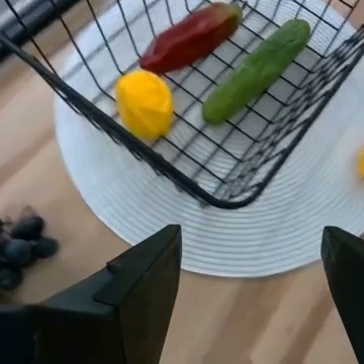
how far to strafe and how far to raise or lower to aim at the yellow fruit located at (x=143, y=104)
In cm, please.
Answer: 8.7 centimeters to the left / 2.3 centimeters up
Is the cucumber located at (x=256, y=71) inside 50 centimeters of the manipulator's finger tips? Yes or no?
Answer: yes
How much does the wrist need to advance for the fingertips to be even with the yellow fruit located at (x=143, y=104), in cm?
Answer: 20.2 centimeters
